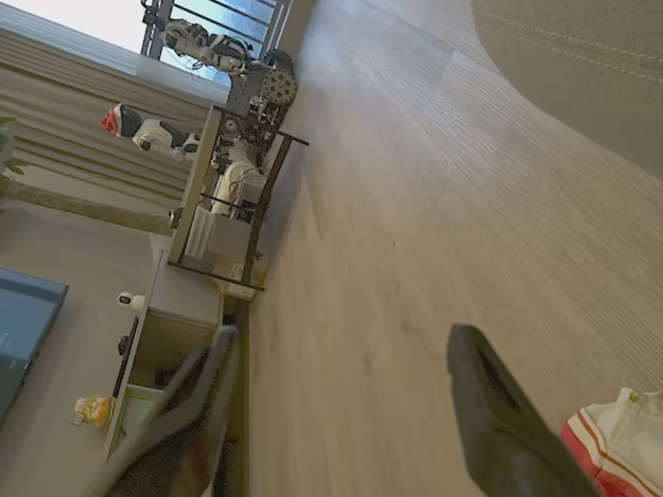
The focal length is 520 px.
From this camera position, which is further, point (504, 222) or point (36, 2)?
point (36, 2)

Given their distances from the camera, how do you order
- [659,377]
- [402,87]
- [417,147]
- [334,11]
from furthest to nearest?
1. [334,11]
2. [402,87]
3. [417,147]
4. [659,377]

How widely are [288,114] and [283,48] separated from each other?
2.327 feet

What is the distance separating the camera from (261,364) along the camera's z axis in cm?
218.7

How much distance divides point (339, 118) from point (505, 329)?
143.2cm

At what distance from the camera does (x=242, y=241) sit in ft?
8.495

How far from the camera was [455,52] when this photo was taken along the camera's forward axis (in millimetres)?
1230

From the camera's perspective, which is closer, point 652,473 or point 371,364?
point 652,473

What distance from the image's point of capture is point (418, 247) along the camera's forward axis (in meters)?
1.133

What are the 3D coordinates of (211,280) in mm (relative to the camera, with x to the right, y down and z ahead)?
(-591, 161, 2613)

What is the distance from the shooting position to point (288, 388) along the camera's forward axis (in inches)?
68.96

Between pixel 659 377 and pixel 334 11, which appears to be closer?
pixel 659 377

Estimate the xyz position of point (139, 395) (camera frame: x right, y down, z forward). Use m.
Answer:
(-0.705, 0.545, 1.940)

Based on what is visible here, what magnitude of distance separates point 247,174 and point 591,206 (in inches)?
102.95

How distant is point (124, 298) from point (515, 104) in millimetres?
2322

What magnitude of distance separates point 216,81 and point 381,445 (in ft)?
10.510

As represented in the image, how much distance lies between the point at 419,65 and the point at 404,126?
173 mm

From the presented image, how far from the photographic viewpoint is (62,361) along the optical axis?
2.408 meters

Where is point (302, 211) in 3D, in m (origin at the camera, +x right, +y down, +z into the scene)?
(-0.120, -0.153, 2.232)

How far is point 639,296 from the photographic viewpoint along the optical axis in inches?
23.10

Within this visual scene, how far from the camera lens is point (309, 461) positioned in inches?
55.52

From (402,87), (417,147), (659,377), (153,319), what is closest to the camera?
(659,377)

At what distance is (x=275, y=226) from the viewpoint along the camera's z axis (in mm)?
2673
